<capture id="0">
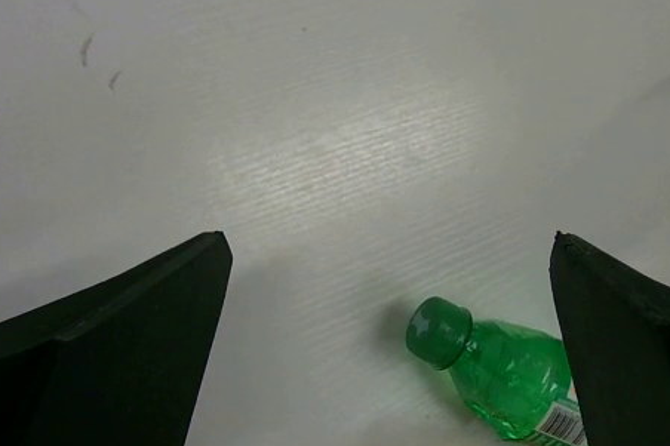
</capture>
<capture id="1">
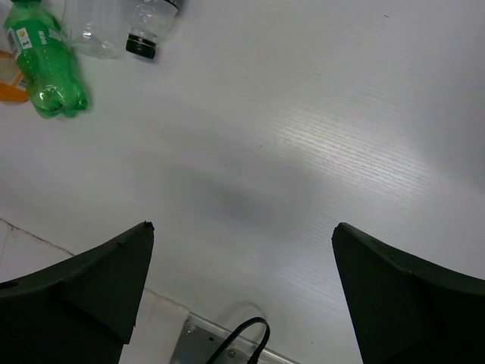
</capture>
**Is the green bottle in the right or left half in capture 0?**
right

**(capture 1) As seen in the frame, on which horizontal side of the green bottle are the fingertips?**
right

